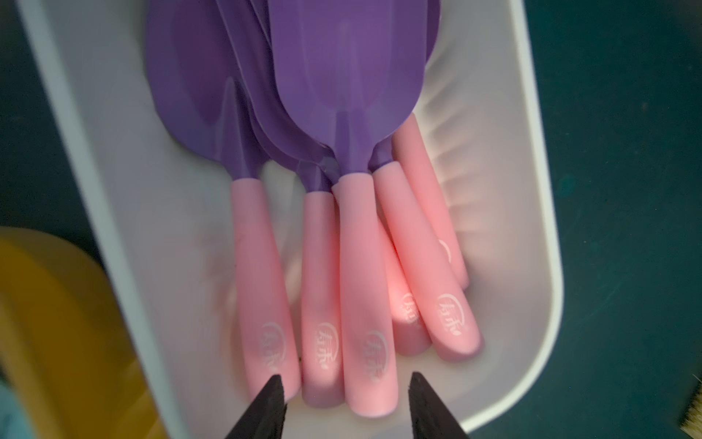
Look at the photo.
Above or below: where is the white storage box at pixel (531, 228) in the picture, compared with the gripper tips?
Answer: above
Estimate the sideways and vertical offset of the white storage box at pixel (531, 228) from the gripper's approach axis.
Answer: 8.0cm right, 4.1cm up
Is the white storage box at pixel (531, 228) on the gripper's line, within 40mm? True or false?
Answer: false
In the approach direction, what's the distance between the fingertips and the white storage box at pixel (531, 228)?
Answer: 3.3cm
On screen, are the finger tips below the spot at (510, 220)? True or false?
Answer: true
